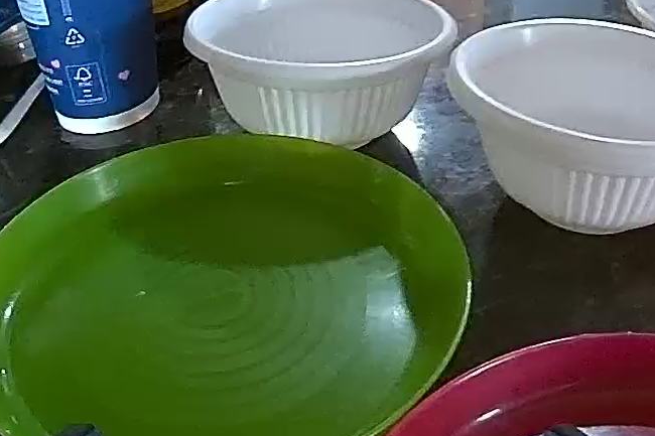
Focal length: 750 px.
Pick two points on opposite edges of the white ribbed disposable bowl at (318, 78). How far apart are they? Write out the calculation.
Physical size ≈ 10.8 cm
Opposite edges: (185, 37), (426, 76)
Size in pixels = √((426 − 185)² + (76 − 37)²) = 244 px
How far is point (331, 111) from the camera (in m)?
0.317
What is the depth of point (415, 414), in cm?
20.8
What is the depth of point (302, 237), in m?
0.303
